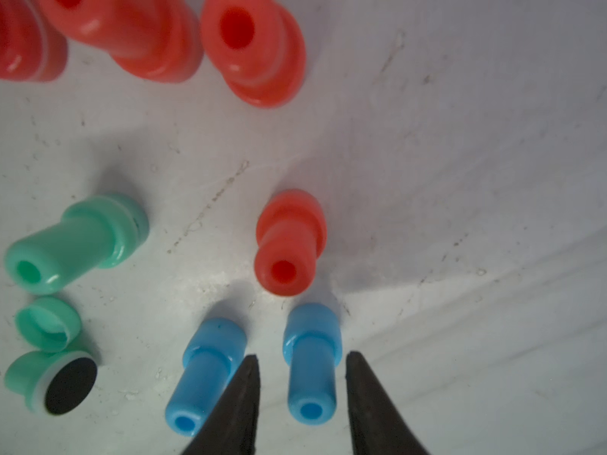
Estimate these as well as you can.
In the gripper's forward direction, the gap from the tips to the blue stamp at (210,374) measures 0.005 m.
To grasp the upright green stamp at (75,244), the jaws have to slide left.
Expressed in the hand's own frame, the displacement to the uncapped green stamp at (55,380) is 0.115 m to the left, 0.027 m down and 0.012 m forward.
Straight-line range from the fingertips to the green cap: 0.134 m.
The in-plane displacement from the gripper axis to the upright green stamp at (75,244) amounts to 0.074 m to the left and 0.044 m up.
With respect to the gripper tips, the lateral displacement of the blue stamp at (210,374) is 0.038 m to the left.
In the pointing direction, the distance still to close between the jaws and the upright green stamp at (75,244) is 0.008 m.
